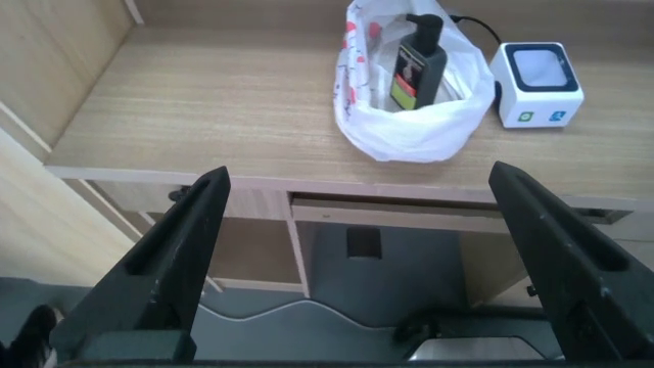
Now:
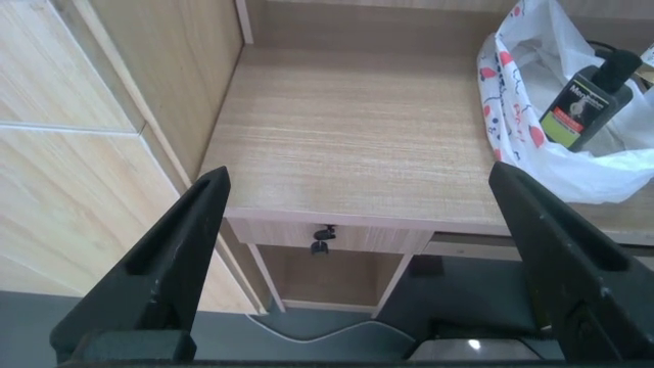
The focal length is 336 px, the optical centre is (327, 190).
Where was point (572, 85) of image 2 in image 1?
[400, 50]
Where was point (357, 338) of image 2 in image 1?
[290, 316]
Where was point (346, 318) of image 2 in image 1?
[282, 297]
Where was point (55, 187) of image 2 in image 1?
out of view
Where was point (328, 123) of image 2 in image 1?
[193, 94]
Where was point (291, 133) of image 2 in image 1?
[156, 103]
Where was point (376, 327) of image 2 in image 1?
[312, 307]
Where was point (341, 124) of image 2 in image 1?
[205, 94]
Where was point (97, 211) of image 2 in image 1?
out of view
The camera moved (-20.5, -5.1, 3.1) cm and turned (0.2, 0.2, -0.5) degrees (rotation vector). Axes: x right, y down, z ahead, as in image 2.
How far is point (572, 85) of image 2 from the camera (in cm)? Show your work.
Same point in image 1: (400, 50)
Lens distortion: small
With the camera's turn undone = (400, 50) rotated by (-0.2, -0.2, 0.5) degrees = (400, 52)
Disparity in x = 400 − 572 = -172 px
Pixels from centre = 400 − 327 = 73 px
Depth = (focal length × move right − pixels from centre × move ahead) / disparity = (336 × (-20.5) − 73 × 3.1) / (-172) = (-6888 − 226.3) / (-172) = -7114.3 / (-172) = 41.4 cm
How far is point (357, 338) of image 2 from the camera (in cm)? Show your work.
Same point in image 1: (290, 316)
Lens distortion: small
With the camera's turn undone = (290, 316) rotated by (-0.2, -0.2, 0.5) degrees = (288, 317)
Disparity in x = 288 − 357 = -69 px
Pixels from centre = 288 − 327 = -39 px
Depth = (focal length × move right − pixels from centre × move ahead) / disparity = (336 × (-20.5) − (-39) × 3.1) / (-69) = (-6888 − (-120.9)) / (-69) = -6767.1 / (-69) = 98.1 cm
